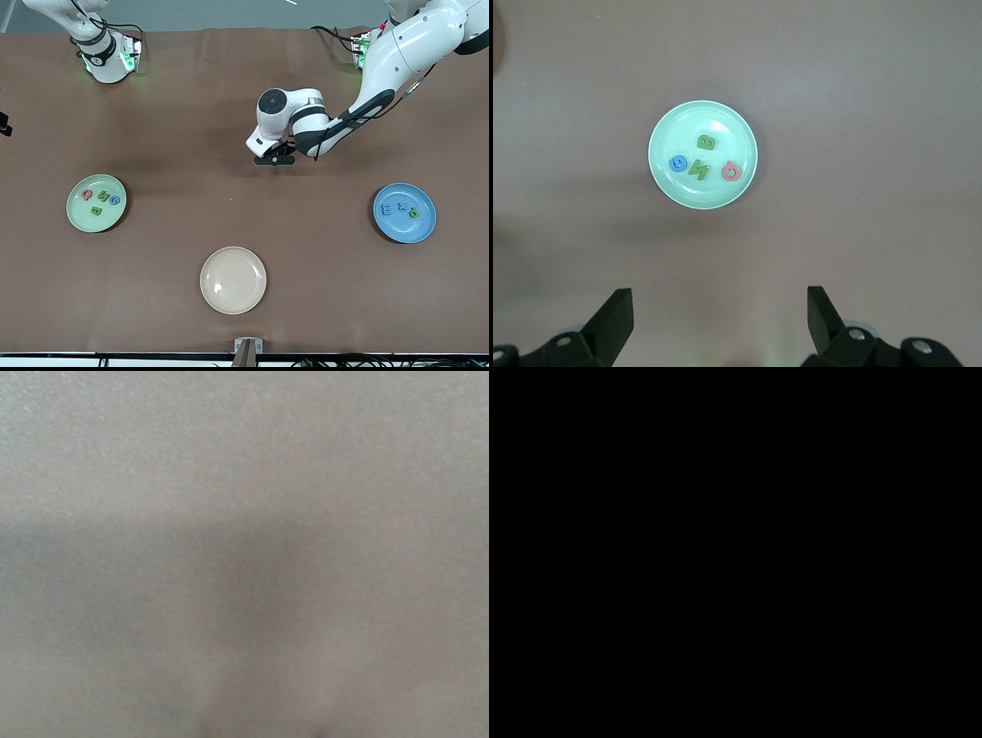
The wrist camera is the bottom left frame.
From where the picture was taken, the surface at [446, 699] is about 14.7 centimetres away.
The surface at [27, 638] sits 16.2 centimetres from the camera.
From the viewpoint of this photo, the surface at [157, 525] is 15.2 centimetres away.
